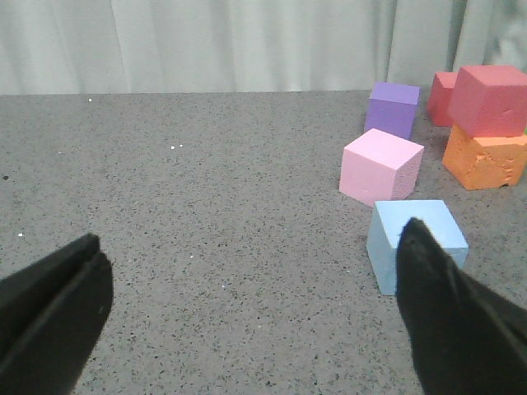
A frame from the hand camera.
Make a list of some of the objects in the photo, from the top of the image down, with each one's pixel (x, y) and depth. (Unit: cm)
- white curtain: [47, 46], 66.6 cm
- pink cube: [443, 84], 57.0 cm
- pink cube: [487, 100], 42.1 cm
- purple cube: [392, 109], 53.1 cm
- orange cube: [478, 163], 44.7 cm
- pink cube: [379, 164], 41.2 cm
- light blue cube: [389, 220], 34.3 cm

